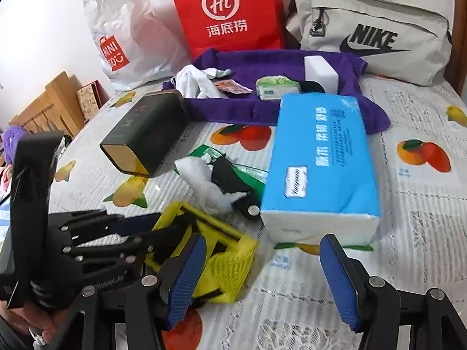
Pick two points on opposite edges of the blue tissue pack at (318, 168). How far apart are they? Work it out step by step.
Physical size ≈ 8.4 cm
Edges: (268, 166), (375, 172)
Apparent size = √((375 - 268)² + (172 - 166)²) = 107 px
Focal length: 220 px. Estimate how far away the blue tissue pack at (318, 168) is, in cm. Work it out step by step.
Depth = focal length · physical size / apparent size = 220 · 8.4 / 107 = 17.3 cm
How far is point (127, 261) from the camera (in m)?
0.123
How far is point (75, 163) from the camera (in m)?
0.334
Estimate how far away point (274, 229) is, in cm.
17.2
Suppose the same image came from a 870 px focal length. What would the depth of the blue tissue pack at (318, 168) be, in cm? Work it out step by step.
Depth = focal length · physical size / apparent size = 870 · 8.4 / 107 = 68.3 cm
